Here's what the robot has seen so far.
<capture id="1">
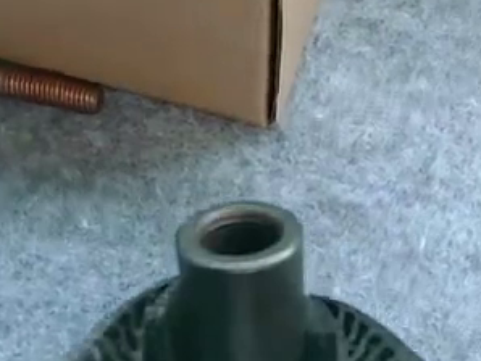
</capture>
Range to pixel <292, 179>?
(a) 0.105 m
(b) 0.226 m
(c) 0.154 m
b
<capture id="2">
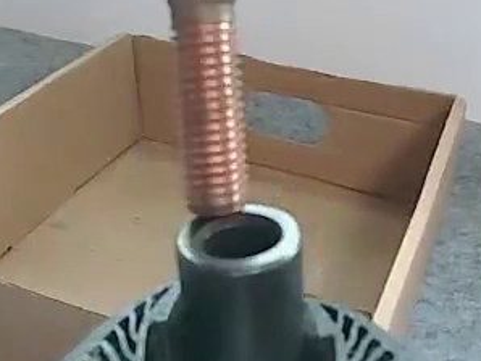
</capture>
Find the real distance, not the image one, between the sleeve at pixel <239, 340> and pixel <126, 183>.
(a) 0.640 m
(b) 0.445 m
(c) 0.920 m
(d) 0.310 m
d
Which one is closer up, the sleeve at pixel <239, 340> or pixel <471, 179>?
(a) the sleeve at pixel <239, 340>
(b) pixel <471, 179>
a
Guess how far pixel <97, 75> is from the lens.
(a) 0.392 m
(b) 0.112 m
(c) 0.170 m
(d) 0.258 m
a
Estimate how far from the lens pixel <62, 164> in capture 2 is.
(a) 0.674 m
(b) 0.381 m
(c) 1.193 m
b
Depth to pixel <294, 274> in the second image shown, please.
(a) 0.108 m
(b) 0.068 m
a
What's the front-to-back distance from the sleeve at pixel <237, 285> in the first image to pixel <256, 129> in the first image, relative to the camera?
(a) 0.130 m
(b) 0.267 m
a
